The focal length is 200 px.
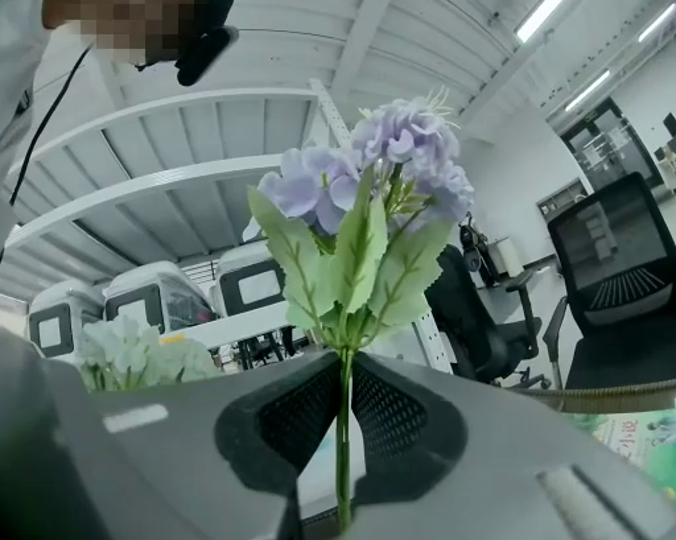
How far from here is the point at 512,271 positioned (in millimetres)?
2753

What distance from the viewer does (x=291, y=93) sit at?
667 millimetres

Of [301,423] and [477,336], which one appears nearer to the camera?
[301,423]

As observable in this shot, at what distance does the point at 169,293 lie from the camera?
0.484 m

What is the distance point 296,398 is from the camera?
7.0cm

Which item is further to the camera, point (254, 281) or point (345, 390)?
point (254, 281)

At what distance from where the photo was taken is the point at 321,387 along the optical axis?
0.086m

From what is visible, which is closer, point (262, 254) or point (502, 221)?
point (262, 254)

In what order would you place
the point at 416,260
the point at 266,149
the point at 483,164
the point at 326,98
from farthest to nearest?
1. the point at 483,164
2. the point at 266,149
3. the point at 326,98
4. the point at 416,260

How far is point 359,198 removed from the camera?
9.3 centimetres

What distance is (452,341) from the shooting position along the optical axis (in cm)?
82.1

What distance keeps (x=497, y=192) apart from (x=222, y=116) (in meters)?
4.145

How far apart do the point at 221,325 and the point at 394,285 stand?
39.7cm

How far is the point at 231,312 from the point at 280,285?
17.1 cm

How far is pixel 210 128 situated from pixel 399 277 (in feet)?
3.499

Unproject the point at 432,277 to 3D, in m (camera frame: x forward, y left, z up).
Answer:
(0.099, -0.050, -0.005)

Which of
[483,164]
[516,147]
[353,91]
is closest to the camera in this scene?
[353,91]

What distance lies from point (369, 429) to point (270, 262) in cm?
60.1

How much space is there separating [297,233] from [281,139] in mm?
1093

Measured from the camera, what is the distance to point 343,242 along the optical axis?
3.86 inches

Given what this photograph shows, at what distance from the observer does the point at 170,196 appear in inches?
19.69

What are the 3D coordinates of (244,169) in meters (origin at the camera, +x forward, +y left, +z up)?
(0.504, 0.267, 0.280)

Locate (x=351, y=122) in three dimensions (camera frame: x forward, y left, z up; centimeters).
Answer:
(192.0, -13.9, 165.9)
